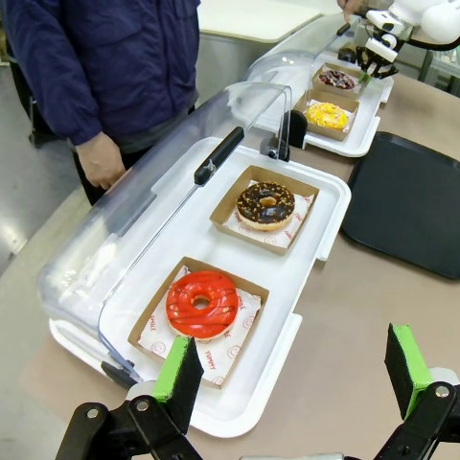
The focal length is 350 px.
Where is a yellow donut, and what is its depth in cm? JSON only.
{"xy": [323, 114], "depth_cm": 71.2}
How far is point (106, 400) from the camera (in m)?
0.369
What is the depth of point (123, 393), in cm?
37.7
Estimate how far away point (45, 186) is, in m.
1.721
